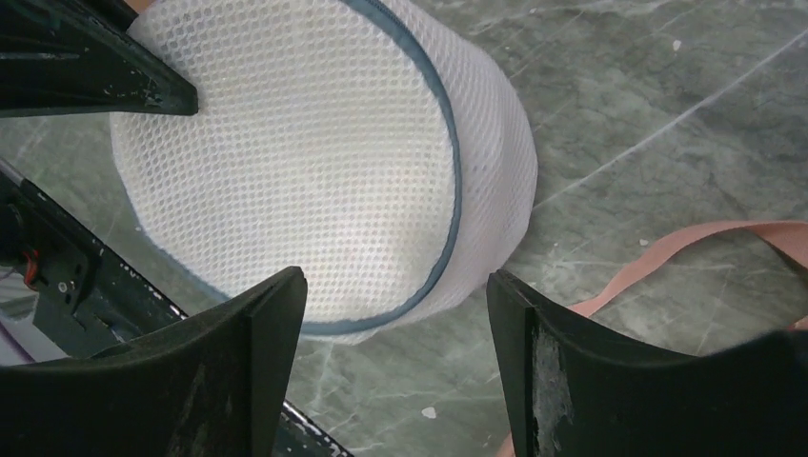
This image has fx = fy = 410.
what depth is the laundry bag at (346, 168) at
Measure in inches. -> 6.9 in.
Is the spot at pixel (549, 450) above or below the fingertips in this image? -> Below.
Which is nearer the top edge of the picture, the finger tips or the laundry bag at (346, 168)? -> The laundry bag at (346, 168).
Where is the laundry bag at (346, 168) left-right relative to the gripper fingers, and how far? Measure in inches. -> Left by 0.9 in.
